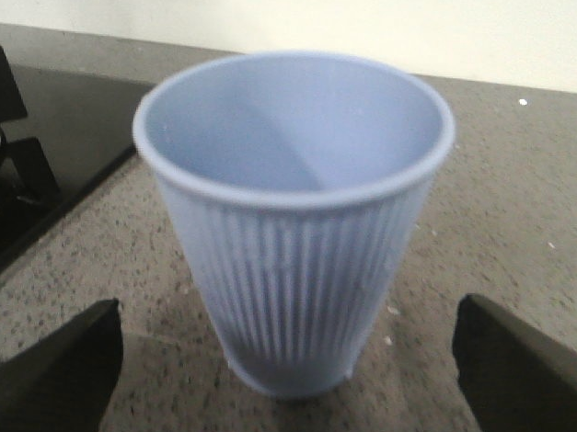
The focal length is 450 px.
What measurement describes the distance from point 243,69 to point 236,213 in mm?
71

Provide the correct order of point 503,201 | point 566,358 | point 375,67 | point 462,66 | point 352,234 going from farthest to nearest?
point 462,66
point 503,201
point 375,67
point 352,234
point 566,358

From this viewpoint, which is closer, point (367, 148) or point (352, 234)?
point (352, 234)

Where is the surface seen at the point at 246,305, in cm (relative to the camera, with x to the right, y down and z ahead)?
(-1.1, 2.4, 12.0)

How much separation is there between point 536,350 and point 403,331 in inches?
4.57

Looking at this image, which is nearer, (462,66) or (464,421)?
(464,421)

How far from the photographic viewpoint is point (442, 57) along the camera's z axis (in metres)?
0.381

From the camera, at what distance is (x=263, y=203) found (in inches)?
3.57

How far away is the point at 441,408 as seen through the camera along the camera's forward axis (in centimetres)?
16.7

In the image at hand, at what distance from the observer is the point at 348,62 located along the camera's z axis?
14.2cm

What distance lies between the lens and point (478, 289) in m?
0.209

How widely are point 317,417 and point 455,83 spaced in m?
0.307

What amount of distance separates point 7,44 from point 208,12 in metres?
0.206

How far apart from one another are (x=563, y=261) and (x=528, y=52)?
0.213m

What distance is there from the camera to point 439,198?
0.856ft

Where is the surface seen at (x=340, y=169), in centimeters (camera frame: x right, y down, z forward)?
(1.8, -1.7, 16.1)

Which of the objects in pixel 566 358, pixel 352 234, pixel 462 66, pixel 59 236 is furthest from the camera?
pixel 462 66

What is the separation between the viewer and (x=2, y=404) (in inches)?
2.56

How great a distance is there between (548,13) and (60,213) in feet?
1.196

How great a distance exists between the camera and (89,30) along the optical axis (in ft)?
1.550

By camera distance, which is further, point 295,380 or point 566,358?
point 295,380

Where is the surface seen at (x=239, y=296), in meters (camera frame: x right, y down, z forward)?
(-0.013, 0.021, 0.118)

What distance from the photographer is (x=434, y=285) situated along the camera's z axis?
0.211m
